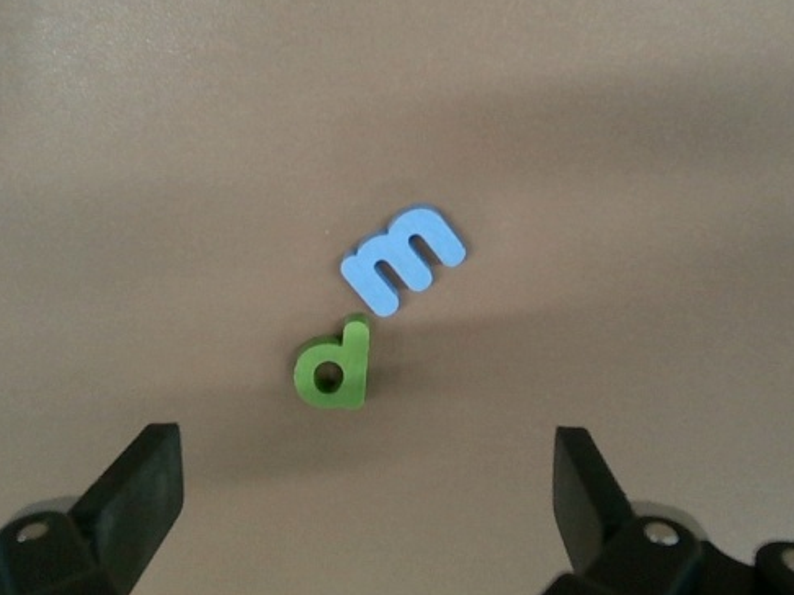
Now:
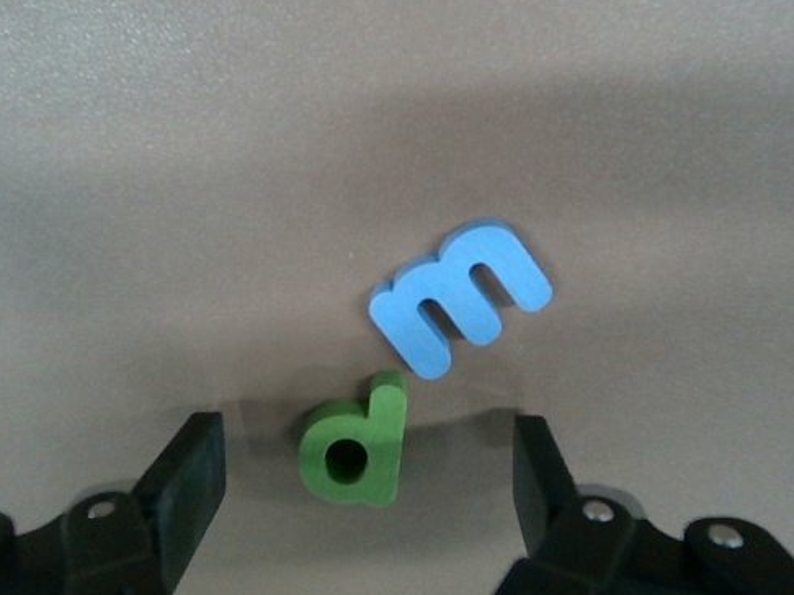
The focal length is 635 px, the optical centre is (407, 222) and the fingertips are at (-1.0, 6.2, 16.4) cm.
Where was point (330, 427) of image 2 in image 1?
[316, 353]
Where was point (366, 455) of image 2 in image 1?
[342, 372]
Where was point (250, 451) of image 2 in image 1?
[258, 374]
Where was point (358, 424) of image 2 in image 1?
[335, 350]
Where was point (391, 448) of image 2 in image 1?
[359, 367]
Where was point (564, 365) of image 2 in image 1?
[480, 304]
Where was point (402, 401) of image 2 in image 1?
[366, 332]
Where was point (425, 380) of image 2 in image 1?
[381, 316]
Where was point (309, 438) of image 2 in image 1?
[301, 362]
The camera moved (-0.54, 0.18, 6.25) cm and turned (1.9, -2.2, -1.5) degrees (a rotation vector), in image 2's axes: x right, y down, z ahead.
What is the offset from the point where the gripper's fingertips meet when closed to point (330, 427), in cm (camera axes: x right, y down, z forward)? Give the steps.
Match in image 1: (316, 353)
Lens distortion: small
With the camera's turn undone = (316, 353) rotated by (-1.9, 2.2, 1.5) degrees = (337, 372)
Shift in y = 372 - 427 = -55 px
Pixels from centre = 372 - 222 = 150 px
Depth = (focal length * move down - pixels from centre * move ahead) / shift = (635 * 0.18 - 150 * 6.25) / (-55) = (114.3 - 937.5) / (-55) = -823.2 / (-55) = 15.0 cm
Right of the camera = (x - centre x) * depth / focal length = (330 - 407) * 15.0 / 635 = -1.8 cm
Down from the camera = (y - centre y) * depth / focal length = (427 - 222) * 15.0 / 635 = 4.8 cm
Offset = (right, down, depth) - fingertips = (-1.8, 4.8, 15.0) - (-1.0, 6.2, 16.4) = (-0.8, -1.4, -1.4) cm
Between the fingers? maybe
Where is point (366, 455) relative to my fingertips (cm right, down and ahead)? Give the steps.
Match in image 1: (342, 372)
Lens distortion: small
With the camera's turn undone = (342, 372) rotated by (-1.9, 2.2, 1.5) degrees = (362, 392)
Shift in y = 392 - 455 = -63 px
Pixels from centre = 392 - 222 = 170 px
Depth = (focal length * move down - pixels from centre * move ahead) / shift = (635 * 0.18 - 170 * 6.25) / (-63) = (114.3 - 1062.5) / (-63) = -948.2 / (-63) = 15.1 cm
Right of the camera = (x - centre x) * depth / focal length = (366 - 407) * 15.1 / 635 = -1.0 cm
Down from the camera = (y - centre y) * depth / focal length = (455 - 222) * 15.1 / 635 = 5.5 cm
Offset = (right, down, depth) - fingertips = (-1.0, 5.5, 15.1) - (-1.0, 6.2, 16.4) = (0.0, -0.7, -1.3) cm
Between the fingers? yes
